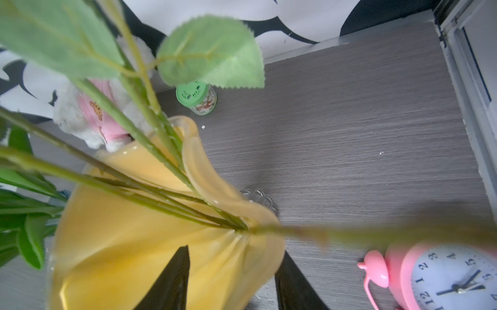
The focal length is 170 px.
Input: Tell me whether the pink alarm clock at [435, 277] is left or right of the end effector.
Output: Right.
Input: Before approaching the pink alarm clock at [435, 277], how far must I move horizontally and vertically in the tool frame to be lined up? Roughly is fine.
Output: Right by 21 centimetres, down by 10 centimetres.
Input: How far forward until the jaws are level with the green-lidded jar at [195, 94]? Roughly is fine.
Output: 28 centimetres.
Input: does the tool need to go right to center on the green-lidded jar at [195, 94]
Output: Nope.
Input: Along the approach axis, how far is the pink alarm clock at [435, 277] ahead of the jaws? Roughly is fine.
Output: 5 centimetres.
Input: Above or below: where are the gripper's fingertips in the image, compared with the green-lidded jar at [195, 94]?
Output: Below.
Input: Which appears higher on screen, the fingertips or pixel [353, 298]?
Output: The fingertips.
